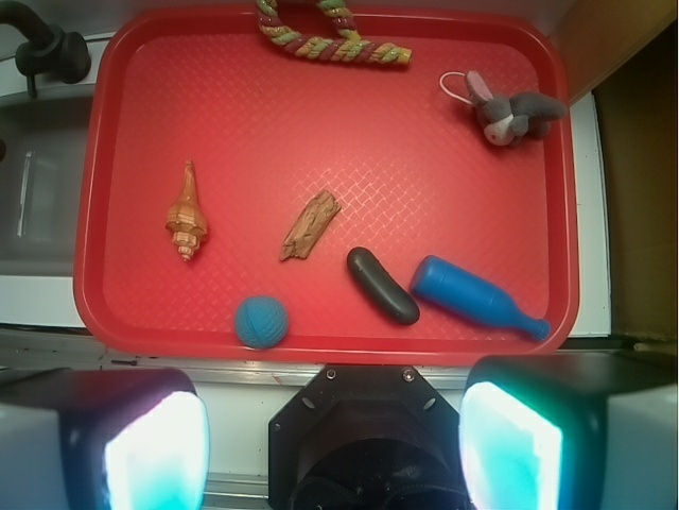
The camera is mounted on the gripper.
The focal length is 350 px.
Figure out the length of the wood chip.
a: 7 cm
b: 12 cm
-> a: 7 cm
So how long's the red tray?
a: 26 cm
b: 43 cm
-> b: 43 cm
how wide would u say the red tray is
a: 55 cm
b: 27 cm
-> b: 27 cm
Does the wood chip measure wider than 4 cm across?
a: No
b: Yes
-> a: No
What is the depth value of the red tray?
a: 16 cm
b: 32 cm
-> b: 32 cm
